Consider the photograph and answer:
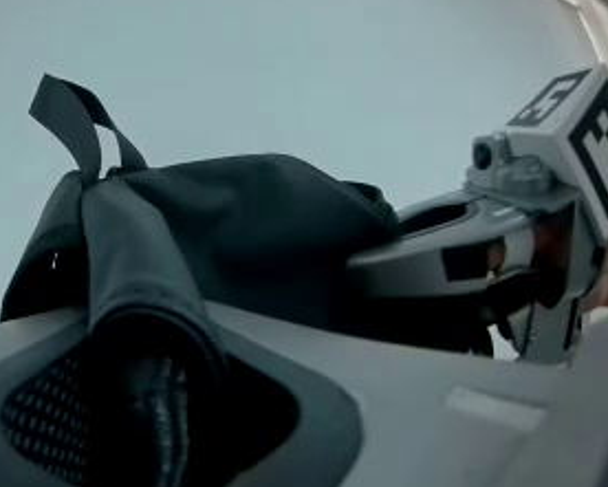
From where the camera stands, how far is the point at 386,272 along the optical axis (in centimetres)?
19.4

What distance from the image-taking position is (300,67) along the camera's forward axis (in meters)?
0.842

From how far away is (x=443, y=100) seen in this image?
3.712ft

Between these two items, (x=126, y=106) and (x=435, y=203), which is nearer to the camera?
(x=435, y=203)

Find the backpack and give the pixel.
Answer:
(263, 223)

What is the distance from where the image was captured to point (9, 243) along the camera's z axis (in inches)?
19.11

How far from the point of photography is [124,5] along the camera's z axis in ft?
1.952

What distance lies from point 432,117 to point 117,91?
96.1 cm

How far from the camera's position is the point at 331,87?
888 mm

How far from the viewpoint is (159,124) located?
25.34 inches

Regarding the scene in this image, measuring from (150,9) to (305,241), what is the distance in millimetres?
803

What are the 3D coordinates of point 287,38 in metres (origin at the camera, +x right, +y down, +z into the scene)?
(-0.008, -0.551, 0.830)

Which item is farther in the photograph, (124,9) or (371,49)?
(371,49)

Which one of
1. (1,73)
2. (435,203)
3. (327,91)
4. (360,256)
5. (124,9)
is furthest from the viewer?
(327,91)

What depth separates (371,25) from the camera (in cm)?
100.2

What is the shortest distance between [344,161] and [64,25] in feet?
2.605

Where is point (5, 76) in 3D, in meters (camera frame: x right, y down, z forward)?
(-0.626, -0.344, 0.453)

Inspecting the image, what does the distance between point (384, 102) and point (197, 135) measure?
1.929 ft
